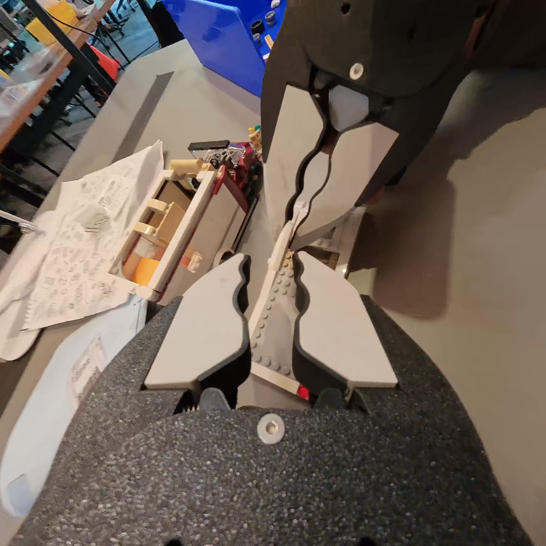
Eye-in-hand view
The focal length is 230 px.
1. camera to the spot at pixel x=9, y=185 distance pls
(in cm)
137.9 cm
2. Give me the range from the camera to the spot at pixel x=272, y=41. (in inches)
14.3 in
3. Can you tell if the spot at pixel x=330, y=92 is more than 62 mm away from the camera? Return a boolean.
true
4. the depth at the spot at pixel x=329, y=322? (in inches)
3.2 in
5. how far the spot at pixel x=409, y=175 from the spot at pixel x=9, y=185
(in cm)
211.8 cm
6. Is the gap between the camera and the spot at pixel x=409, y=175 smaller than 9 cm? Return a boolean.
false
